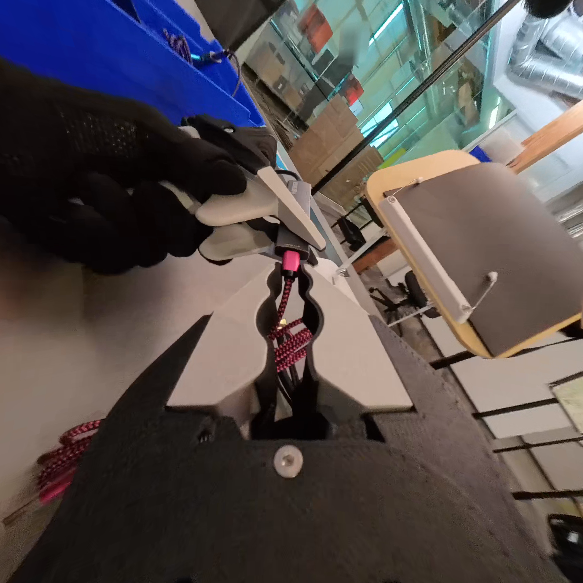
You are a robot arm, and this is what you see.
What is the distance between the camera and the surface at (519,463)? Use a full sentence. The distance between the lens and the surface at (519,463) is 371.0cm.
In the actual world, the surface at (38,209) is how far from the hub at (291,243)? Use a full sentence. The 3D distance between the surface at (38,209) and the hub at (291,243) comes to 14.4cm.
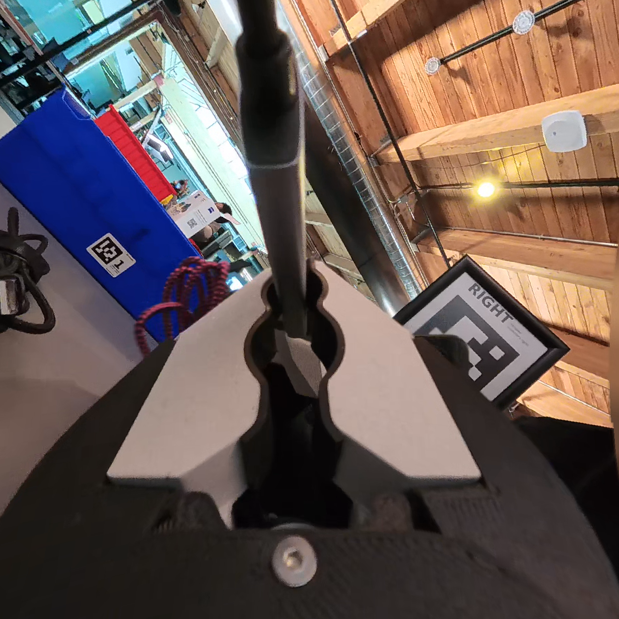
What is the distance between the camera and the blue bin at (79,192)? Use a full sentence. The distance between the lens and the blue bin at (79,192) is 35.4cm.
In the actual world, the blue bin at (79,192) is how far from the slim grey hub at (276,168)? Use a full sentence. The 3D distance between the blue bin at (79,192) and the slim grey hub at (276,168) comes to 37.0cm.
